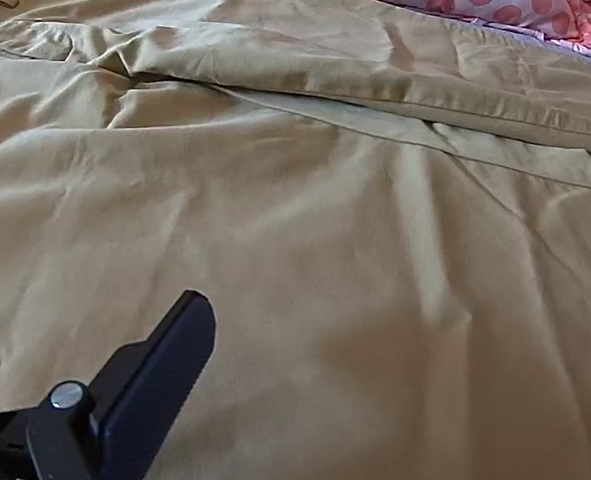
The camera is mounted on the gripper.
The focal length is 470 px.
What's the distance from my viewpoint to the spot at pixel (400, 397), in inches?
5.0 in.
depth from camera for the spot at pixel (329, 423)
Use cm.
12.2 cm.
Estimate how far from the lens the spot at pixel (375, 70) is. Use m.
0.222 m.
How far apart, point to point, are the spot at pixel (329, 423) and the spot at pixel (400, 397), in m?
0.023 m.
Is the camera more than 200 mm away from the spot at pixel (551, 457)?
No.
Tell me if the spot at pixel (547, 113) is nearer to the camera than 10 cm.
No.
